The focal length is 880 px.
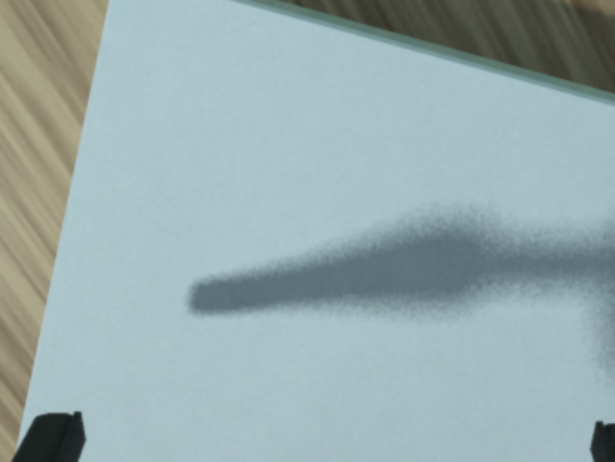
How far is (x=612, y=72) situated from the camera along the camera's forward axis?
0.187 m

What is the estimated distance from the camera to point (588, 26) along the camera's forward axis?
7.25 inches

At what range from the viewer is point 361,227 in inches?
6.62

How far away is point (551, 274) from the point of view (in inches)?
6.71

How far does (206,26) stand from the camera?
0.158 metres

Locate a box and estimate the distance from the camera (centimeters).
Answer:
(367, 277), 17.1 centimeters

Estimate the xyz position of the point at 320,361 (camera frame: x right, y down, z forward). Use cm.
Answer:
(0.3, 2.6, 17.7)

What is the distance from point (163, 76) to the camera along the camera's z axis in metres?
0.160

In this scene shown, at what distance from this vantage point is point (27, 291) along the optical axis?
0.670 ft

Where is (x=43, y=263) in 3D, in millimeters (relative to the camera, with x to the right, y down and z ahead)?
(-59, 7, 202)

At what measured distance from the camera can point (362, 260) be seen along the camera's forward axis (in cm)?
17.0
